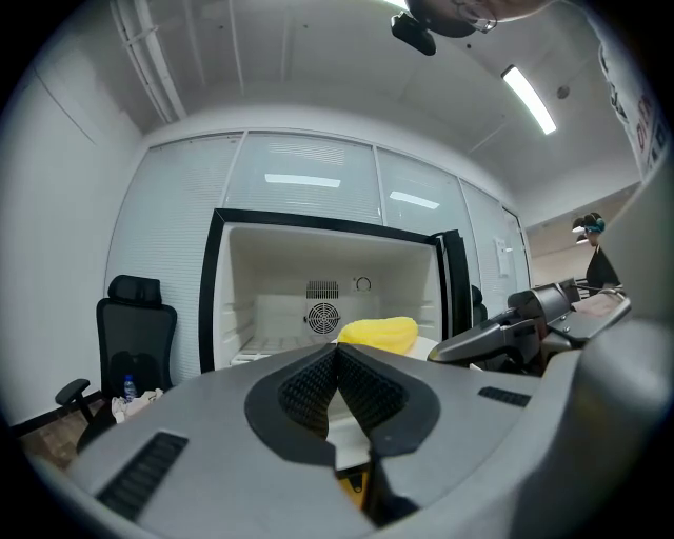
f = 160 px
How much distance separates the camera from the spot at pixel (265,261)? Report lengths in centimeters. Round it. 34
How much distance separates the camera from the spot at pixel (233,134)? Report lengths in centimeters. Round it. 89
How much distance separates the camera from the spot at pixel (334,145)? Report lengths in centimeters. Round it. 106
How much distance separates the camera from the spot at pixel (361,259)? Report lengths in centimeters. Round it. 36
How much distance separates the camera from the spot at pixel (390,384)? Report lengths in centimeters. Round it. 6
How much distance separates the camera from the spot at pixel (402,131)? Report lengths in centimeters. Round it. 132
